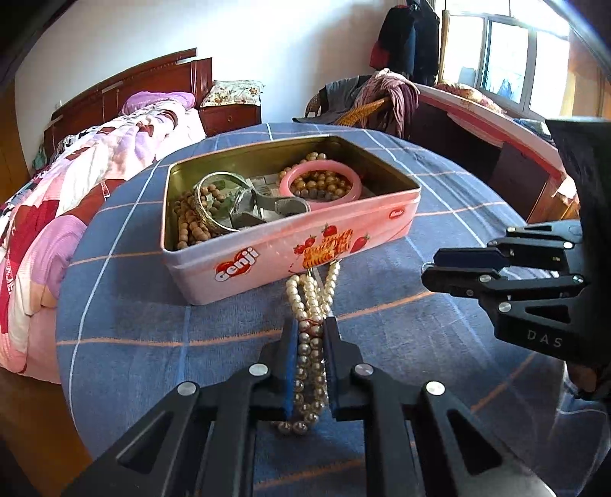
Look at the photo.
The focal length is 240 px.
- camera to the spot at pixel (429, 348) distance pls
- Approx. 4.8 in
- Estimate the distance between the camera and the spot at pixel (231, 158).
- Approx. 8.7 in
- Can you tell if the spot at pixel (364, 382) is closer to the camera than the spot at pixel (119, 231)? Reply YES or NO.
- YES
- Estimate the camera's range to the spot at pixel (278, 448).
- Approx. 3.2 in
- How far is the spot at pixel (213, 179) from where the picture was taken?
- Approx. 7.5 in
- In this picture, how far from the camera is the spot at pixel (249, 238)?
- Approx. 4.9 in
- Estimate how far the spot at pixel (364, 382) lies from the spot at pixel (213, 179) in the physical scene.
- Approx. 7.7 in
